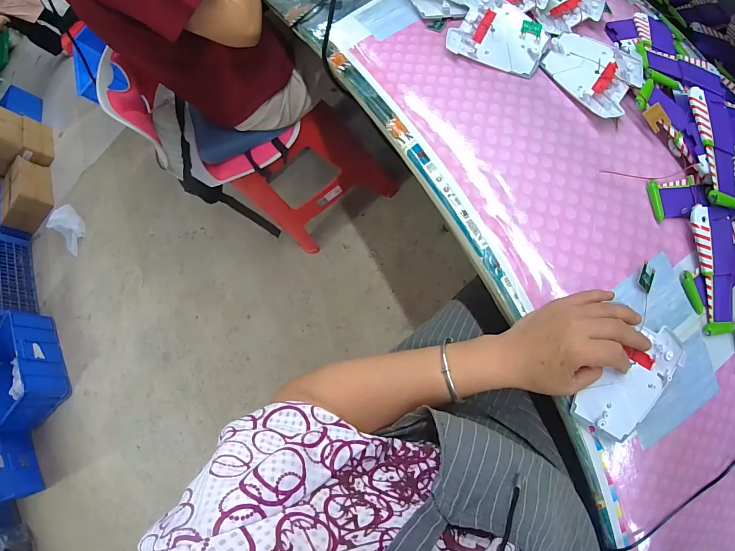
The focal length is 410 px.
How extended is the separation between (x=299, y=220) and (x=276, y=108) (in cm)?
40.5

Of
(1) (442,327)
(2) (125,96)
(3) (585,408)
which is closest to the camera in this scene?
(3) (585,408)

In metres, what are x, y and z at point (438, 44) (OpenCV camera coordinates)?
(0.102, -0.284, 0.441)

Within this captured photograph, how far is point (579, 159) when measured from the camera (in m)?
0.371

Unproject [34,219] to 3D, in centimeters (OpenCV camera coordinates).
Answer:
(-189.4, -36.1, 173.9)

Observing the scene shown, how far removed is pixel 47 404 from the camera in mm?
1431

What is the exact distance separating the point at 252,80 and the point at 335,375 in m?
0.527

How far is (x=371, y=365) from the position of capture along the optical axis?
1.177 ft

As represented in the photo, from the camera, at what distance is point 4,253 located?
158.9 centimetres

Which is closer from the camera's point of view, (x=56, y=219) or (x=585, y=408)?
(x=585, y=408)

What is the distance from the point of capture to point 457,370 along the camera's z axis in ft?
1.108

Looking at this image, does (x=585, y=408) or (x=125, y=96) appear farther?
(x=125, y=96)

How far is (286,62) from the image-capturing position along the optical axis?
68.2 centimetres

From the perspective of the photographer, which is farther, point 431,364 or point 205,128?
point 205,128

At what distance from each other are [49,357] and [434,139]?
6.357 feet

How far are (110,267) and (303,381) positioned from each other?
5.152ft

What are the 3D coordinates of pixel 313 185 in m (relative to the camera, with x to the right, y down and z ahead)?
(-0.172, -0.298, 1.308)

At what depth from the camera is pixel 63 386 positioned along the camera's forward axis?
1.464m

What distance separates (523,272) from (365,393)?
0.188m

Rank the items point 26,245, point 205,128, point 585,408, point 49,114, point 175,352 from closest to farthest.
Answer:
point 585,408 < point 205,128 < point 175,352 < point 26,245 < point 49,114

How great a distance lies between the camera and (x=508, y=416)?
0.390 m

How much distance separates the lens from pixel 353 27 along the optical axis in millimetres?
478

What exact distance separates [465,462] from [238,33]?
0.569 metres
